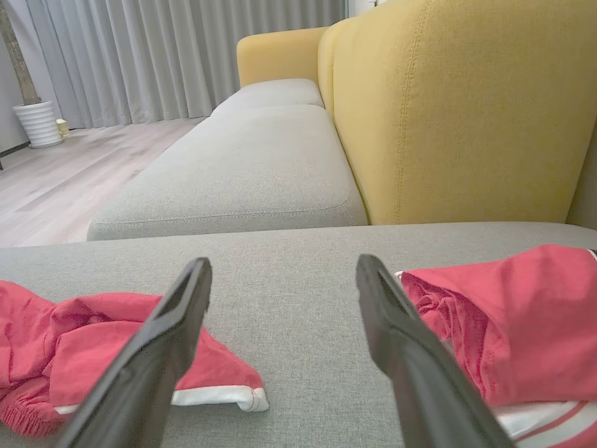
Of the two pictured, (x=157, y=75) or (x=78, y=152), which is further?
(x=157, y=75)

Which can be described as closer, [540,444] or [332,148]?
[540,444]

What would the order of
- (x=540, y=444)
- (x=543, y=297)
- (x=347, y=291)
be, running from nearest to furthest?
1. (x=540, y=444)
2. (x=543, y=297)
3. (x=347, y=291)

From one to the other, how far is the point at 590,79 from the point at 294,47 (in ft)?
8.170

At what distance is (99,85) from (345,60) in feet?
11.538

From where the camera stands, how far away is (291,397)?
258 mm

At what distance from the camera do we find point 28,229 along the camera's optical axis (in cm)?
153.0

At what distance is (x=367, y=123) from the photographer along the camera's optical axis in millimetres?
739

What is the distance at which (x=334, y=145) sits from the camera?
1028mm

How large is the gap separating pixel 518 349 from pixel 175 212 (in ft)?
1.987

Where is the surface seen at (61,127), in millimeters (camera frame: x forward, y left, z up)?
(3333, 2271, 926)

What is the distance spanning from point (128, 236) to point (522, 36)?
713 mm

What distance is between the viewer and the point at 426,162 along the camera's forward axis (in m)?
0.576

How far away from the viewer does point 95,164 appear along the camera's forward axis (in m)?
2.417

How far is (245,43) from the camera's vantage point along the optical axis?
2.772 metres

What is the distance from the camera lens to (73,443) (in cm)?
5.5

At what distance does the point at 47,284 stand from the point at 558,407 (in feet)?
1.649

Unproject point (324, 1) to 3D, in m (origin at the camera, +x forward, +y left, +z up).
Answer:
(3.399, -0.240, 2.060)

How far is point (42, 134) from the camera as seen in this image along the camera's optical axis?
312.0 centimetres

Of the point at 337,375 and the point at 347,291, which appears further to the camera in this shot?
the point at 347,291

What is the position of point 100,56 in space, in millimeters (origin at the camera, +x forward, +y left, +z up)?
(3560, 1998, 1693)

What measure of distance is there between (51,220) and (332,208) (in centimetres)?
151.7

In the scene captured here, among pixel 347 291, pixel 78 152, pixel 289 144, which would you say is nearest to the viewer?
pixel 347 291
